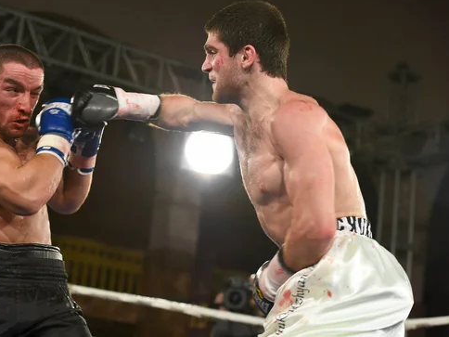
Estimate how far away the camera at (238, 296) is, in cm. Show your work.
Edge pixels: (236, 276), (236, 312)
Real span ≈ 19.9 cm
Span in pixels = 312 − 276 = 36 px
Focal length ≈ 660 px
Depth = focal length × real span / span in pixels = 660 × 19.9 / 36 = 364.8 cm
